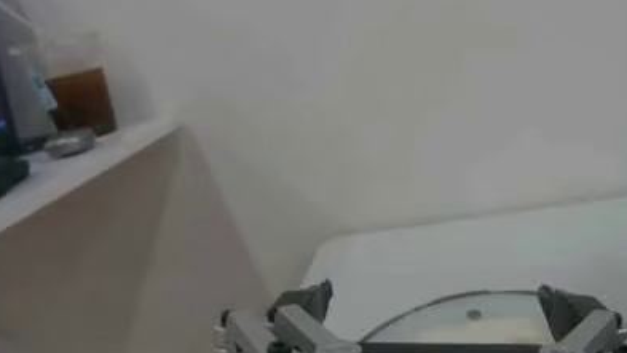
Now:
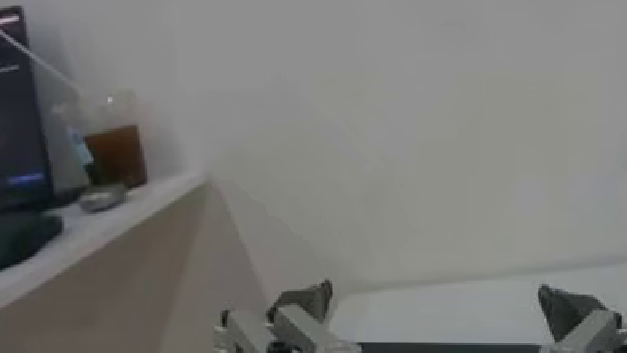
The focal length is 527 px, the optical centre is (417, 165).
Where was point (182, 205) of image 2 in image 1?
[155, 152]
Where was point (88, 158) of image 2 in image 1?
[52, 104]
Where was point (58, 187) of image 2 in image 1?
[21, 135]
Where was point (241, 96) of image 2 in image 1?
[211, 36]
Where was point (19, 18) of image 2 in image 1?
out of view
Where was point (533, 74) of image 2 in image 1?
[512, 8]
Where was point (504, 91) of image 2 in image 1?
[482, 27]
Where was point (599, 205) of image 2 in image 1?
[577, 142]
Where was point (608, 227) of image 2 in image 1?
[586, 164]
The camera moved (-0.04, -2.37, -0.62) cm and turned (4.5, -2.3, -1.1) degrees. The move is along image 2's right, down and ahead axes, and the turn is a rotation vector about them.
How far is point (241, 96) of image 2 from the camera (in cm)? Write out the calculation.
In image 1: (211, 36)
Lens distortion: small
With the camera's turn undone = (211, 36) rotated by (-4.5, 2.3, 1.1) degrees = (240, 77)
Shift in y = 77 - 96 = -19 px
Pixels from centre = 77 - 165 = -88 px
Depth = (focal length · move down - pixels from centre · move ahead) / shift = (527 · (-2.37) - (-88) · (-0.62)) / (-19) = (-1248.99 - 54.56) / (-19) = -1303.55 / (-19) = 68.6 cm
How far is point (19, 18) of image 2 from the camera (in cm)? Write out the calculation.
In image 1: out of view, so can't triangulate
Depth by eye ≈ 68.2 cm
